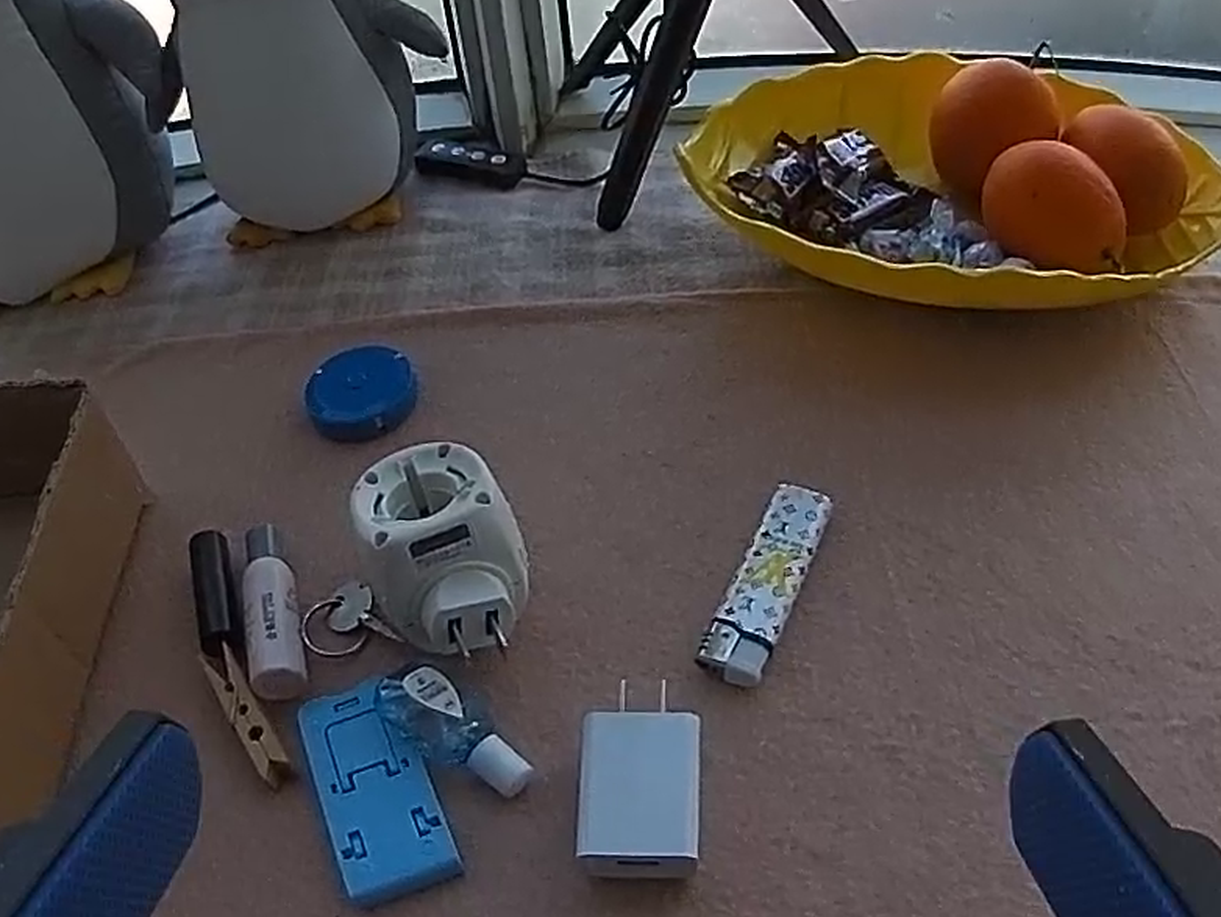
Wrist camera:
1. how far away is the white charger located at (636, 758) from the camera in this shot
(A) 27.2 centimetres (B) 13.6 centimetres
(A) 27.2 centimetres
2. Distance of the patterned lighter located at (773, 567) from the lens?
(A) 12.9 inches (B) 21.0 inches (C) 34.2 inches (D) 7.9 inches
(A) 12.9 inches
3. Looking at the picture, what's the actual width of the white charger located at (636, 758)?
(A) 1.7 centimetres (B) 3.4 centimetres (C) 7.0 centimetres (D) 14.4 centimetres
(B) 3.4 centimetres
